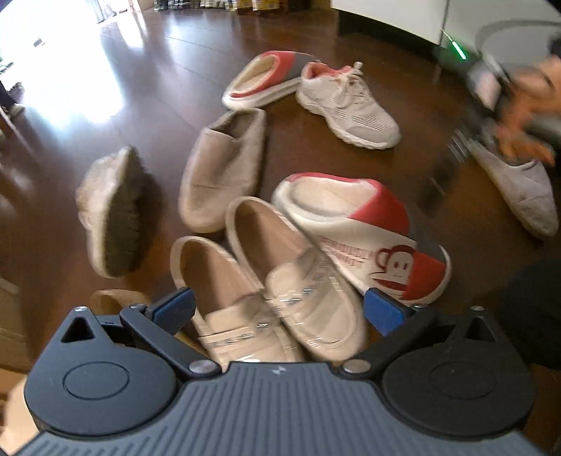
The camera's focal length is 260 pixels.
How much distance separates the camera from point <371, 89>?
550 mm
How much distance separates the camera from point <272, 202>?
370 mm
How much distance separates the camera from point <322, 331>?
271 mm
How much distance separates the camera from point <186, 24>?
1023 mm
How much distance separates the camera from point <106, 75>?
822 mm
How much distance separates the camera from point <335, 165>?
438 mm
